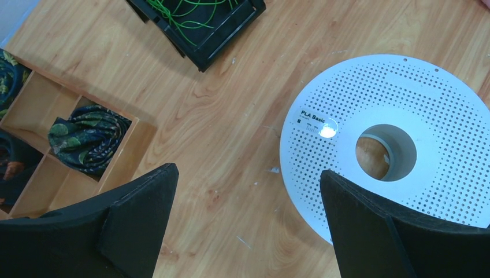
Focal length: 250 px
L/R of the black bin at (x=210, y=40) w.r.t. gripper	left
end effector advance needed to reach the black bin	21.1 centimetres
gripper tip distance to the white perforated spool	18.1 centimetres
